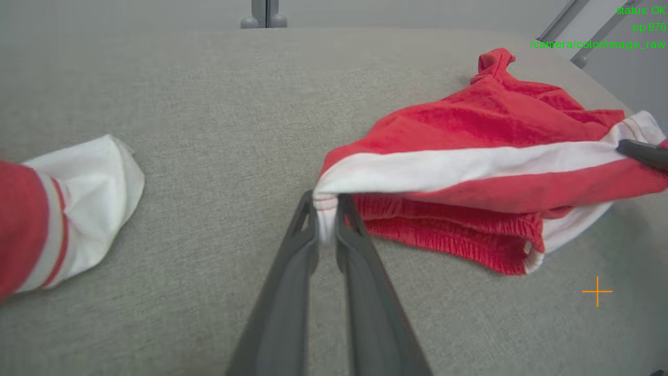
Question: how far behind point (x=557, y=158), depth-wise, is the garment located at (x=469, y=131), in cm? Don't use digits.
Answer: six centimetres

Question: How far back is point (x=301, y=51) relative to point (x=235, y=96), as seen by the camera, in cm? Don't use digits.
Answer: six centimetres

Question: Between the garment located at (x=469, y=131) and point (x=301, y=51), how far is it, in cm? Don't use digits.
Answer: twenty centimetres

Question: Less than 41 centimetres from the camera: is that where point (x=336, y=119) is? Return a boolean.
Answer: true

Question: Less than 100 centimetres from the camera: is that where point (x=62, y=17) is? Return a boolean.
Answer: true

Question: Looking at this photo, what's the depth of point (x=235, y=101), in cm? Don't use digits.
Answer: twenty-three centimetres

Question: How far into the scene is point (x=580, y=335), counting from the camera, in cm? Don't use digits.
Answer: eighteen centimetres

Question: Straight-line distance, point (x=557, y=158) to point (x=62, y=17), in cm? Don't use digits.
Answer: seventy-five centimetres

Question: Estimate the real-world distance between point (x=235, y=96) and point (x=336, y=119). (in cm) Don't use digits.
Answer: nine centimetres

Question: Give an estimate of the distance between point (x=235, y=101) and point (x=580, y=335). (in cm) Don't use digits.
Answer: thirty-three centimetres

